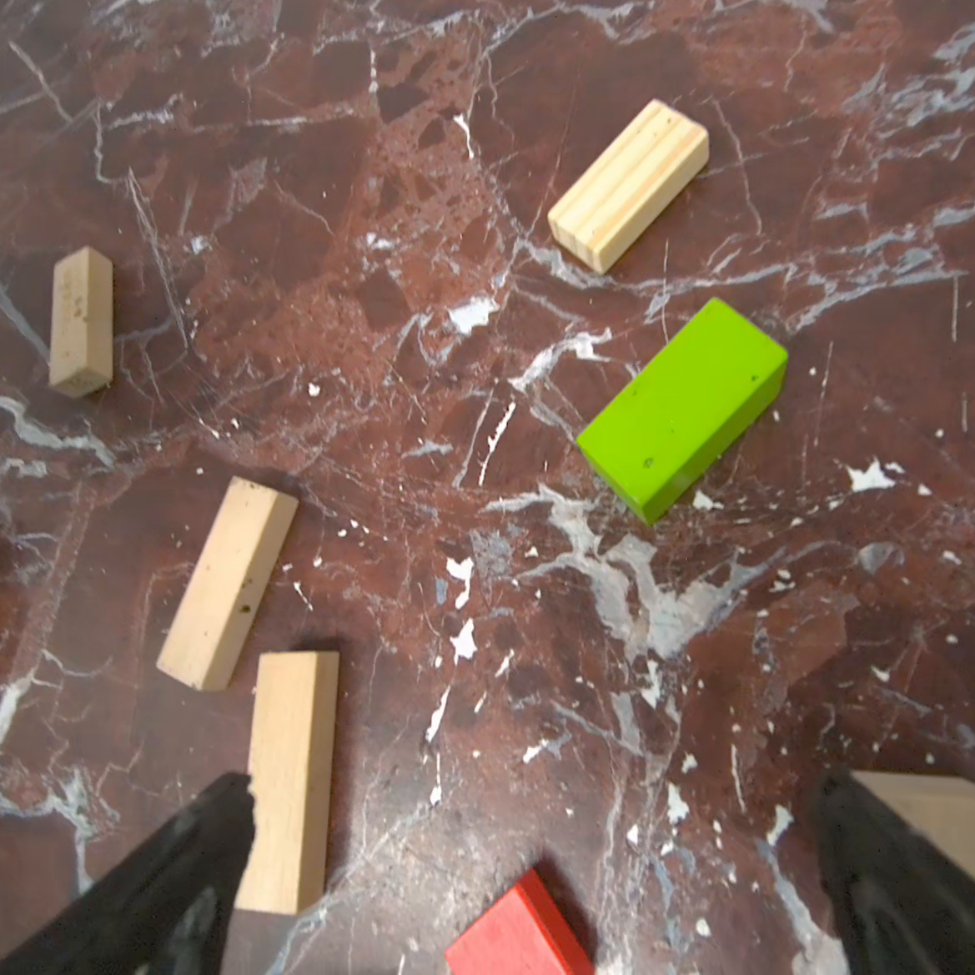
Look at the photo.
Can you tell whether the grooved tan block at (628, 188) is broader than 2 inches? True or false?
false
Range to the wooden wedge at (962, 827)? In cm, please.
Around 13.1 centimeters.
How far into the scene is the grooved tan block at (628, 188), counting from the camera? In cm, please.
The depth is 21.4 centimeters.
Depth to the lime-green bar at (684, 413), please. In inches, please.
6.7 inches.
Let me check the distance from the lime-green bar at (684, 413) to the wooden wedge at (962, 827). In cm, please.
roughly 11.6 centimeters
